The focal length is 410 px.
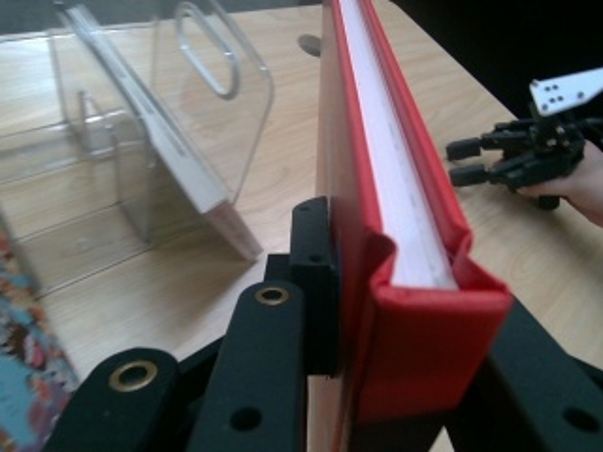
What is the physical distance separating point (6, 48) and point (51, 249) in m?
0.22

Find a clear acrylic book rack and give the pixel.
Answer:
[223,85]

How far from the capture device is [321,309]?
0.273 ft

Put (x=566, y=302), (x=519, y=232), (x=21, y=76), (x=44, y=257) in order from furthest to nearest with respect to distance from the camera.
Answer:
(x=519, y=232) > (x=566, y=302) > (x=21, y=76) > (x=44, y=257)

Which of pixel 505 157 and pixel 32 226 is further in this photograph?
pixel 505 157

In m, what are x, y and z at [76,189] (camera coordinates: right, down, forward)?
(-0.180, -0.030, 0.331)

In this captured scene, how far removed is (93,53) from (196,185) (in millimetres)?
106

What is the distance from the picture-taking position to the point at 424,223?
6.0cm

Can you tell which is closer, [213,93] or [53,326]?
[53,326]

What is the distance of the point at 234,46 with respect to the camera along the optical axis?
0.27m

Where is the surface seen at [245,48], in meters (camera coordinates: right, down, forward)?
(-0.036, -0.115, 0.264)

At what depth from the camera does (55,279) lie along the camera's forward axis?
0.29 meters

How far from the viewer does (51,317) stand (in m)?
0.28

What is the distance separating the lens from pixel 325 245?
90 mm

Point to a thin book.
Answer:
(185, 159)

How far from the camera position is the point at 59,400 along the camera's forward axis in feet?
0.74

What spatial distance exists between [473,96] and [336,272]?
2.102 ft

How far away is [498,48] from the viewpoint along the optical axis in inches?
44.02

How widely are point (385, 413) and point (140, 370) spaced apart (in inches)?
1.50

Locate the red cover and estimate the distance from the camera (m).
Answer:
[402,321], 0.050 m
